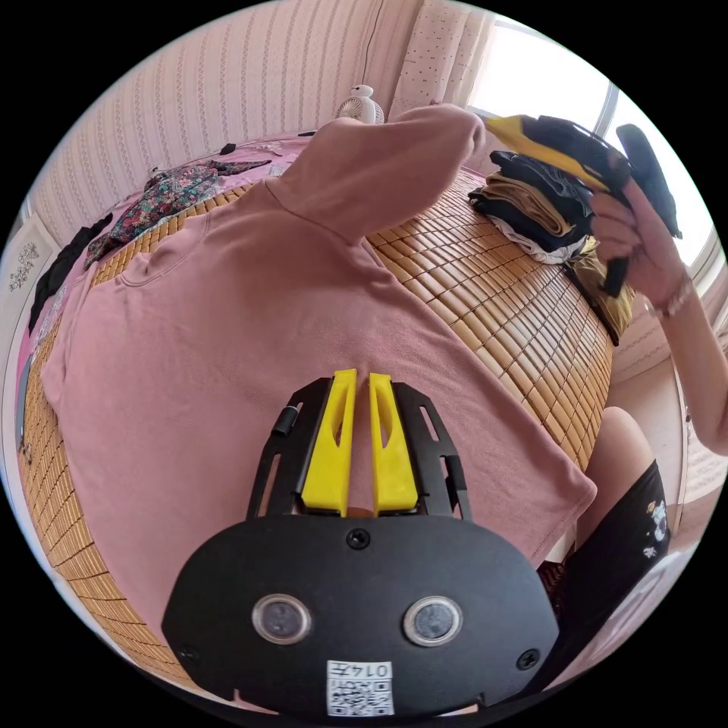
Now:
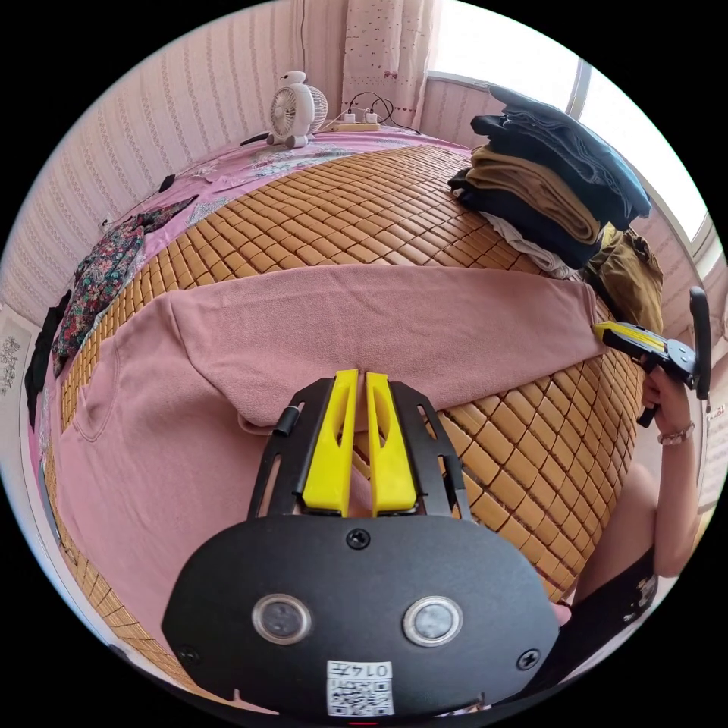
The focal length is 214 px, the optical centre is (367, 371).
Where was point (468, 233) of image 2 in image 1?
[478, 223]
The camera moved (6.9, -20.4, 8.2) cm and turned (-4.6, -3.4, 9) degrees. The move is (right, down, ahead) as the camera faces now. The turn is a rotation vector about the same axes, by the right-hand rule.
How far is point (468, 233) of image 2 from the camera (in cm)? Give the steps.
Same point in image 1: (478, 223)
Lens distortion: too large to triangulate
Depth ~ 25.7 cm
